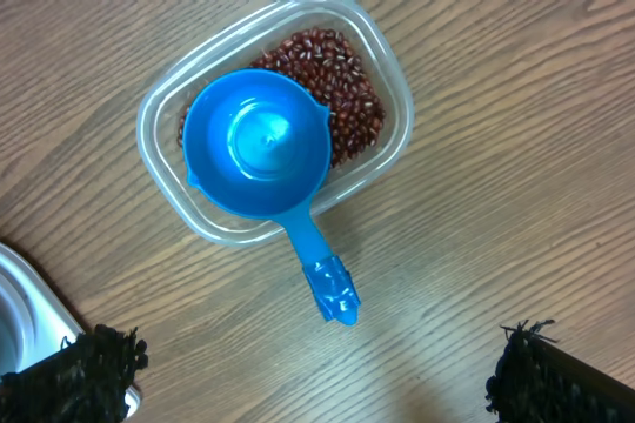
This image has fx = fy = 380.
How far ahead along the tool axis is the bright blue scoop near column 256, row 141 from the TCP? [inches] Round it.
About 7 inches
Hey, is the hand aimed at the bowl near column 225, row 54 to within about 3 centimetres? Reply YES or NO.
NO
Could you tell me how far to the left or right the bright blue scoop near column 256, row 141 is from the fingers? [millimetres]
Left 45 millimetres
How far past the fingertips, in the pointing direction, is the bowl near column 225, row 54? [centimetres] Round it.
About 16 centimetres
